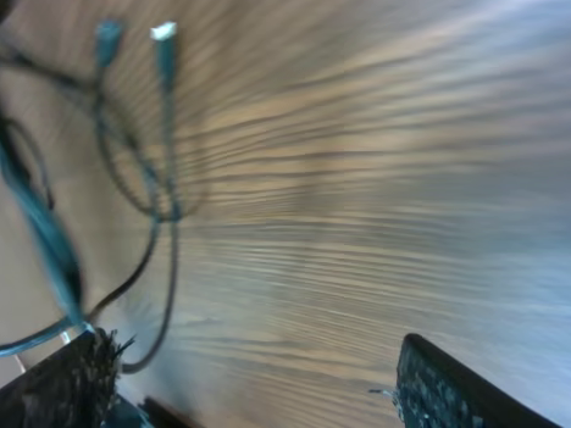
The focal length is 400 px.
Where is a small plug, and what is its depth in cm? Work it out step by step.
Location: (110, 27)
Edges: (109, 20), (109, 65)
Size in pixels = 65 - 20 = 45 px
True size ≈ 3.4 cm
Depth = focal length × true size / size in pixels = 400 × 3.4 / 45 = 30.2 cm
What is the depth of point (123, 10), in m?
0.27
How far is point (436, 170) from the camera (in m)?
0.16
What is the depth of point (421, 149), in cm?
16.1
